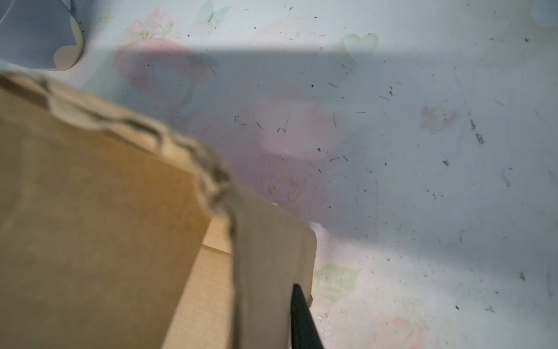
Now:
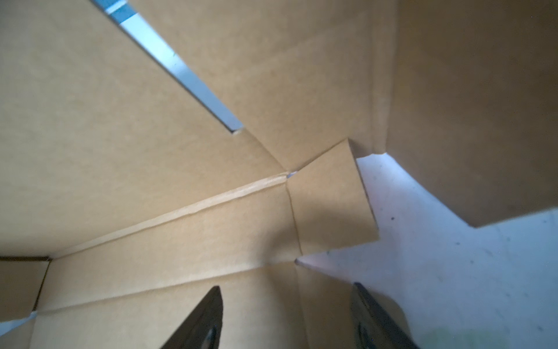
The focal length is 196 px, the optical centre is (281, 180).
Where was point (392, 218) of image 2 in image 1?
[329, 206]
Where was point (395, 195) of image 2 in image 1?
[335, 194]
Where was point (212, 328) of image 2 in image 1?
on the gripper
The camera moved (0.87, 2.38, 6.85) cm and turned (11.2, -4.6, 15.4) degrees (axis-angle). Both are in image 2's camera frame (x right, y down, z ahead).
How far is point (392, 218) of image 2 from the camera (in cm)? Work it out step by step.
Same point in image 1: (329, 206)
Lens distortion: small
Corrected for the turn = (329, 206) rotated by (-11.2, 4.6, -15.4) degrees = (359, 230)
Disparity in x = 359 - 392 = -33 px
Pixels from centre = 359 - 281 = 78 px
Depth = (focal length × move right - pixels from centre × move ahead) / disparity = (196 × 0.87 - 78 × 6.85) / (-33) = (170.52 - 534.3) / (-33) = -363.78 / (-33) = 11.0 cm
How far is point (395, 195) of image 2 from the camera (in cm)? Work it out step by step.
Same point in image 1: (335, 194)
Lens distortion: small
Corrected for the turn = (335, 194) rotated by (-11.2, 4.6, -15.4) degrees = (361, 216)
Disparity in x = 361 - 395 = -34 px
Pixels from centre = 361 - 281 = 80 px
Depth = (focal length × move right - pixels from centre × move ahead) / disparity = (196 × 0.87 - 80 × 6.85) / (-34) = (170.52 - 548) / (-34) = -377.48 / (-34) = 11.1 cm
